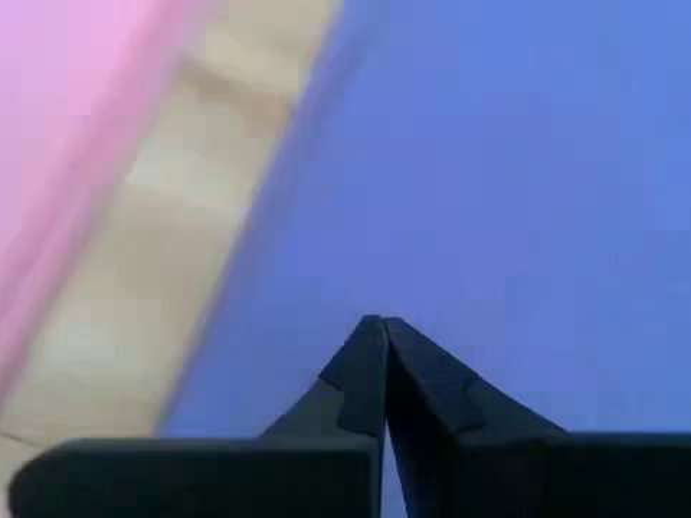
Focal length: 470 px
- Which is more close to camera, the point at (254, 407) or the point at (580, 338)?
= point at (254, 407)
- How much distance lies between the point at (634, 279) and the point at (580, 338), point to point? Use centimeters. Leave out the unit.
= 3.1
- Guess how far the point at (327, 143) is from the lens. Use centimeters. Leave out the unit.
= 15.3
- Verify: the point at (38, 242) has smaller depth from the camera than the point at (442, 69). Yes or no?
= Yes
- Judging from the image, how far is the point at (464, 312) from the point at (442, 69)? Use centimeters. Leave out the unit.
= 8.5
- What's the 3D distance the point at (327, 143) to the point at (254, 407)? Use centimeters. Leave out the unit.
= 8.5
